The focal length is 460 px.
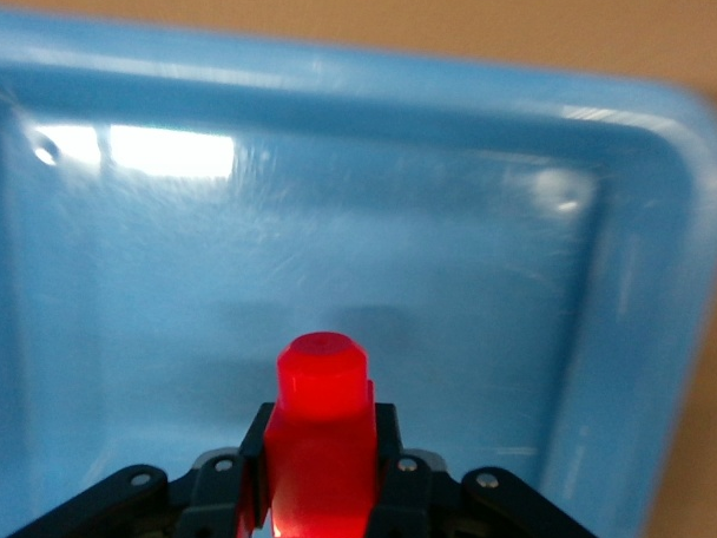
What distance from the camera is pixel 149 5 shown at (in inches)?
5.95

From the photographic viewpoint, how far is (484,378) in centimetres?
19.2

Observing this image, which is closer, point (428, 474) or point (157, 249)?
point (428, 474)

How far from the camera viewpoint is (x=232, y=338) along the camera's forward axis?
0.182m

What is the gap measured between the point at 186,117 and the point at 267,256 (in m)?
0.056

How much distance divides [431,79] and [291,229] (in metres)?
0.072

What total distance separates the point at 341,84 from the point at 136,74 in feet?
0.200

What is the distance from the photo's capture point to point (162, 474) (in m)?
0.112

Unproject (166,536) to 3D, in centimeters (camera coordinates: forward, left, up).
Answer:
(10.4, 4.5, -6.2)

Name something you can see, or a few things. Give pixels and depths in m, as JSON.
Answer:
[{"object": "red block", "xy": [320, 441], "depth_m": 0.123}]

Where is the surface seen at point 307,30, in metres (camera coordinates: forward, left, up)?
(0.156, 0.018, 0.081)

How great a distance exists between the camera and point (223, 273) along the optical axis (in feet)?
0.573

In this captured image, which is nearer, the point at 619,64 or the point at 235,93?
the point at 235,93

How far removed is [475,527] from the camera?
0.337ft

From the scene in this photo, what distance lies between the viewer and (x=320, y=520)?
126mm

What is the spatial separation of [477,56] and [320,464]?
0.469 feet

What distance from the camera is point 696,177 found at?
5.73 inches

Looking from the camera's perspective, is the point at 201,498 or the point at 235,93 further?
the point at 235,93
